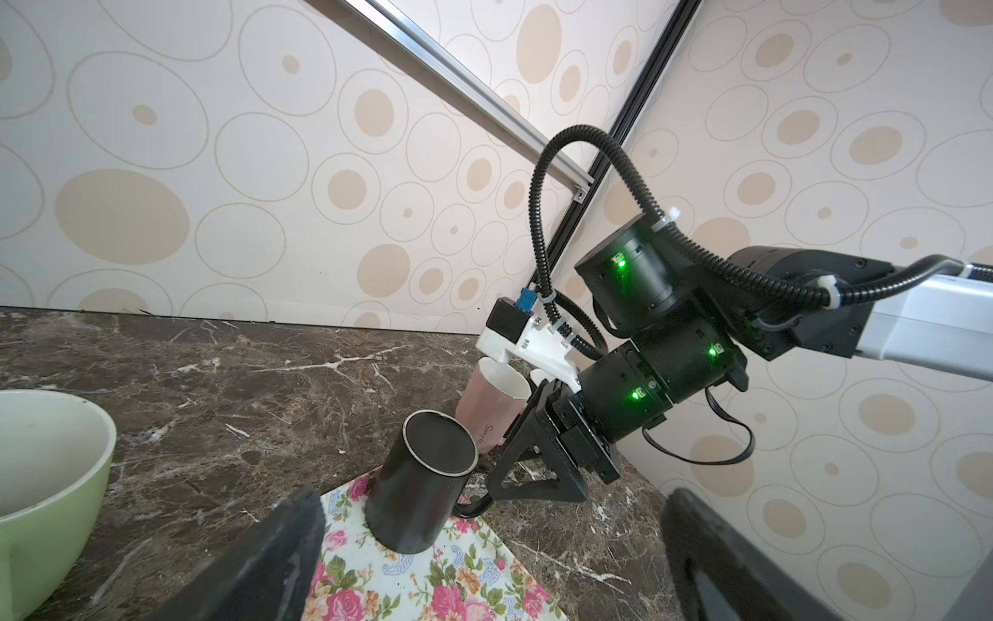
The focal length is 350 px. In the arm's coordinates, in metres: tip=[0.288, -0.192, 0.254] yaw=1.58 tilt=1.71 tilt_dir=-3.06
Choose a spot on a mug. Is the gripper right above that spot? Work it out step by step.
Mug: at (419, 484)
Spot straight below the gripper: below the image
Offset right in the image ≈ 0.015 m
Offset up in the image ≈ 0.173 m
Image right, in the arm's axes = (cos(yaw), sin(yaw)) = (cos(1.58), sin(1.58)) = (-0.009, 1.000)
Image up, in the arm's axes = (-sin(yaw), cos(yaw)) = (-1.000, -0.009)
Move = offset right · image right + offset up · image up = 0.015 · (-0.009, 1.000) + 0.173 · (-1.000, -0.009) = (-0.173, 0.013) m
Target = tip + move = (0.288, -0.192) + (-0.173, 0.013) = (0.115, -0.179) m
Distance to move = √((-0.173)² + 0.013²) = 0.173 m
Lined up (within 0.02 m)? 0.173 ≥ 0.02, so no
